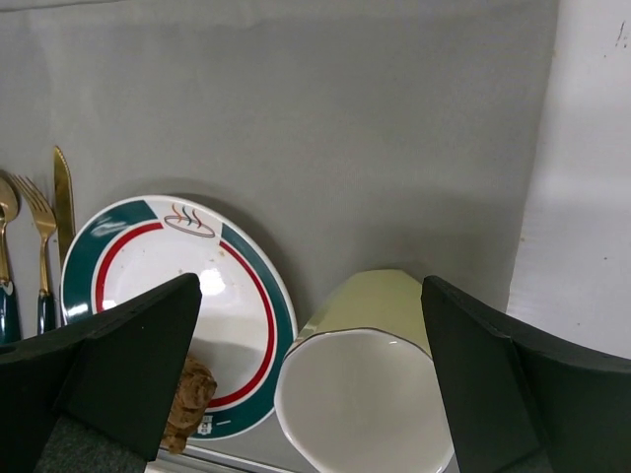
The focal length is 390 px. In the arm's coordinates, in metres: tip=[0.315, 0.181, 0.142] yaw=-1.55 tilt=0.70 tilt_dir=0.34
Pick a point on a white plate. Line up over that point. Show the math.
White plate: at (145, 240)
Spot straight below the gripper: (362, 227)
Gap right in the picture ≈ -0.165 m
Gap up in the picture ≈ -0.019 m
Picture right, in the arm's axes = (cos(yaw), sin(yaw)) = (cos(-1.55), sin(-1.55)) = (0.021, -1.000)
Picture up, in the arm's axes = (-sin(yaw), cos(yaw)) = (1.000, 0.021)
Move = gap right × picture right + gap up × picture up = -0.165 × (0.021, -1.000) + (-0.019) × (1.000, 0.021) = (-0.022, 0.165) m
Goal = tip + move = (0.315, 0.181) + (-0.022, 0.165) = (0.293, 0.346) m
Distance to move = √((-0.022)² + 0.165²) = 0.166 m
Lined up before the move (within 0.02 m)? 0.166 ≥ 0.02, so no
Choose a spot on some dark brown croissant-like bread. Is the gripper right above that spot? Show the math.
Dark brown croissant-like bread: at (198, 386)
Spot straight below the gripper: (362, 227)
Gap right in the picture ≈ -0.095 m
Gap up in the picture ≈ -0.102 m
Picture right, in the arm's axes = (cos(yaw), sin(yaw)) = (cos(-1.55), sin(-1.55)) = (0.021, -1.000)
Picture up, in the arm's axes = (-sin(yaw), cos(yaw)) = (1.000, 0.021)
Move = gap right × picture right + gap up × picture up = -0.095 × (0.021, -1.000) + (-0.102) × (1.000, 0.021) = (-0.104, 0.093) m
Goal = tip + move = (0.315, 0.181) + (-0.104, 0.093) = (0.211, 0.274) m
Distance to move = √((-0.104)² + 0.093²) = 0.140 m
Lined up (within 0.02 m)? 0.140 ≥ 0.02, so no
